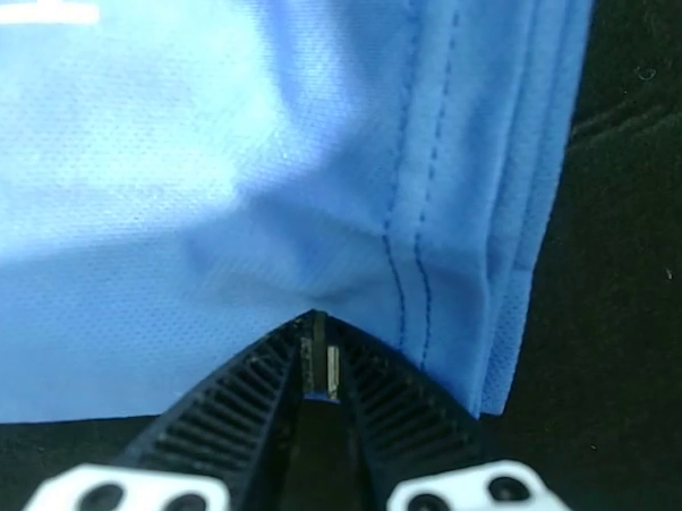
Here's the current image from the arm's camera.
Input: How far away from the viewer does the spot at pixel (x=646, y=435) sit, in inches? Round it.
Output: 8 in
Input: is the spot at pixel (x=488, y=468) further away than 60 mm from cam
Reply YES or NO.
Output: YES
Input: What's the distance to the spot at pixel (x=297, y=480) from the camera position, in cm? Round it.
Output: 22 cm
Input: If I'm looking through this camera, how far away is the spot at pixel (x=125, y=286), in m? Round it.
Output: 0.16 m
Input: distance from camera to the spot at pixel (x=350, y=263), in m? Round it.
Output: 0.16 m
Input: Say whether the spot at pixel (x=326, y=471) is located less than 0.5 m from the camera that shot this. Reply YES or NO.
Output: YES
